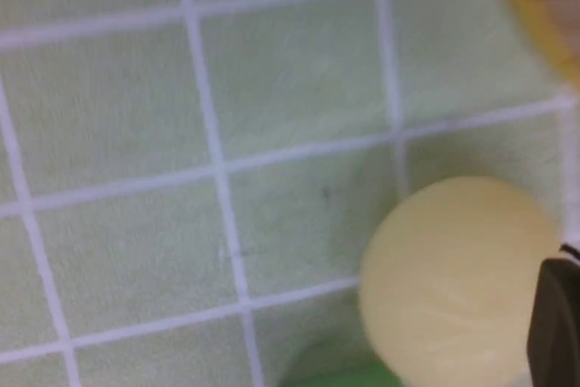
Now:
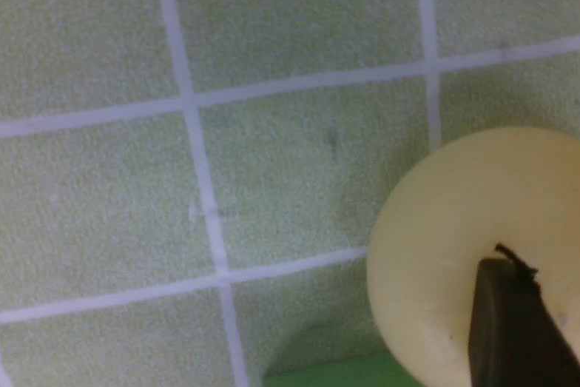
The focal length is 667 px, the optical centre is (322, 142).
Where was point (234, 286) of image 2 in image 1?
[253, 312]
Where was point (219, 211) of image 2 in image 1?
[241, 252]
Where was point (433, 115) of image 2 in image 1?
[401, 172]
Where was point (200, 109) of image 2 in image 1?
[227, 173]
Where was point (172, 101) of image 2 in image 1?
[207, 168]
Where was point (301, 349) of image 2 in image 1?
[310, 363]
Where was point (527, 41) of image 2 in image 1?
[468, 114]
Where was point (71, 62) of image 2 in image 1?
[135, 143]
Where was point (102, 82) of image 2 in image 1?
[157, 156]
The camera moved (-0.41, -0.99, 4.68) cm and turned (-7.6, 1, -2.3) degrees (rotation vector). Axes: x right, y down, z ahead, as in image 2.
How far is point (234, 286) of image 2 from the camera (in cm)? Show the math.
Match in image 1: (253, 312)
Lens distortion: small
With the camera's turn undone = (253, 312) rotated by (7.6, -1, 2.3) degrees = (238, 218)
Shift in y = 218 - 286 = -68 px
Pixels from centre = 218 - 142 = 76 px
Depth = (focal length * move down - pixels from centre * move ahead) / shift = (667 * (-0.99) - 76 * 4.68) / (-68) = (-660.33 - 355.68) / (-68) = -1016.01 / (-68) = 14.9 cm
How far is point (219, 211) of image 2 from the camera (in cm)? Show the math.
Match in image 1: (241, 252)
Lens distortion: small
With the camera's turn undone = (241, 252) rotated by (7.6, -1, 2.3) degrees = (228, 159)
Shift in y = 159 - 211 = -52 px
Pixels from centre = 159 - 142 = 17 px
Depth = (focal length * move down - pixels from centre * move ahead) / shift = (667 * (-0.99) - 17 * 4.68) / (-52) = (-660.33 - 79.56) / (-52) = -739.89 / (-52) = 14.2 cm
